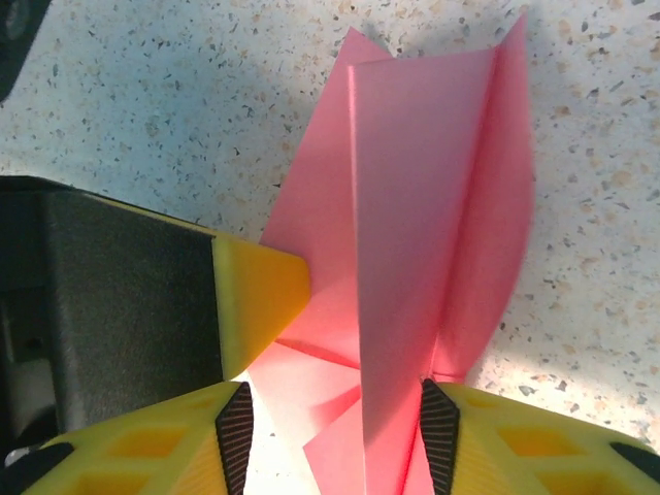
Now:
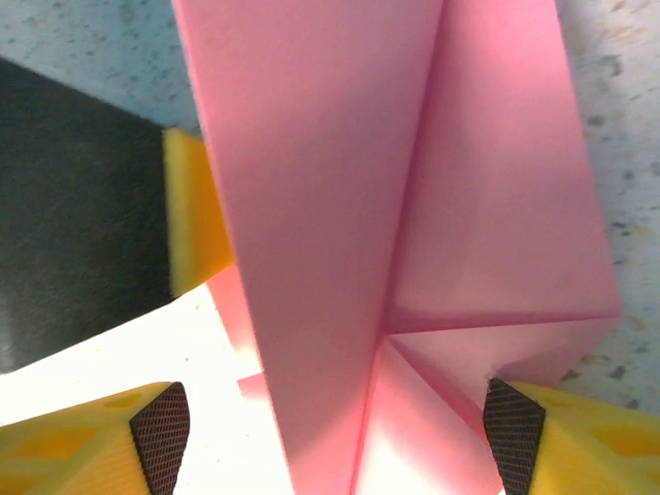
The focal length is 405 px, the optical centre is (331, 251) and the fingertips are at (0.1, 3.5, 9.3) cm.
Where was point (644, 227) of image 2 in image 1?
[564, 282]
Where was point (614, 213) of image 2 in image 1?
[544, 273]
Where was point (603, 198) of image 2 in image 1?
[536, 264]
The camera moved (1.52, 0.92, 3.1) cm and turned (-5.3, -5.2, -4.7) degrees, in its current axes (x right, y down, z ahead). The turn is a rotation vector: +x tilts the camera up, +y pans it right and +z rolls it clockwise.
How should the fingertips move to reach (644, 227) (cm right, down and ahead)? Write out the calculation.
Match in image 1: (564, 282)
Lens distortion: small
With the camera's turn undone = (564, 282) rotated by (5.3, 5.2, 4.7) degrees = (612, 267)
Shift in y = 267 - 227 = 40 px
Pixels from centre = 267 - 251 = 16 px
Depth = (focal length * move down - pixels from centre * move ahead) / shift = (405 * 0.92 - 16 * 3.1) / 40 = (372.6 - 49.6) / 40 = 323 / 40 = 8.1 cm
Right of the camera = (x - centre x) * depth / focal length = (644 - 331) * 8.1 / 405 = 6.3 cm
Down from the camera = (y - centre y) * depth / focal length = (227 - 251) * 8.1 / 405 = -0.5 cm
From the fingertips = (right, down, depth) - fingertips = (6.3, -0.5, 8.1) - (0.1, 3.5, 9.3) = (6.2, -4.0, -1.2) cm
If I closed now, would that point be between the fingertips? no
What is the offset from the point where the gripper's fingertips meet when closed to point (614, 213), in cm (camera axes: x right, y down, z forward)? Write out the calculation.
Match in image 1: (544, 273)
Lens distortion: small
With the camera's turn undone = (544, 273) rotated by (5.3, 5.2, 4.7) degrees = (592, 256)
Shift in y = 256 - 213 = 43 px
Pixels from centre = 256 - 251 = 5 px
Depth = (focal length * move down - pixels from centre * move ahead) / shift = (405 * 0.92 - 5 * 3.1) / 43 = (372.6 - 15.5) / 43 = 357.1 / 43 = 8.3 cm
Right of the camera = (x - centre x) * depth / focal length = (614 - 331) * 8.3 / 405 = 5.8 cm
Down from the camera = (y - centre y) * depth / focal length = (213 - 251) * 8.3 / 405 = -0.8 cm
From the fingertips = (right, down, depth) - fingertips = (5.8, -0.8, 8.3) - (0.1, 3.5, 9.3) = (5.7, -4.3, -1.0) cm
If I closed now, would that point be between the fingertips? no
